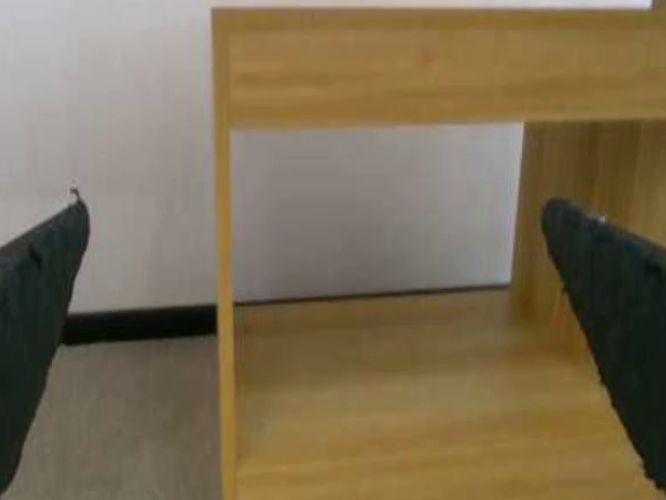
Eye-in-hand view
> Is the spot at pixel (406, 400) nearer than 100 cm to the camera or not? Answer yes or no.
Yes.
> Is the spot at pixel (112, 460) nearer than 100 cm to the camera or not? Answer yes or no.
Yes.
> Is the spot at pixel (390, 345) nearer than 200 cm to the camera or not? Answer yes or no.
Yes.
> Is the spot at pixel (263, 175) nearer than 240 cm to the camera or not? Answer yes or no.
Yes.
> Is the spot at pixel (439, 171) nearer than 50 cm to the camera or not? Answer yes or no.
No.
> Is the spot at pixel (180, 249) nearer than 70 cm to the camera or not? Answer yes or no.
No.
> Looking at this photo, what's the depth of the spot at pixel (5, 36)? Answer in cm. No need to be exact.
92 cm.
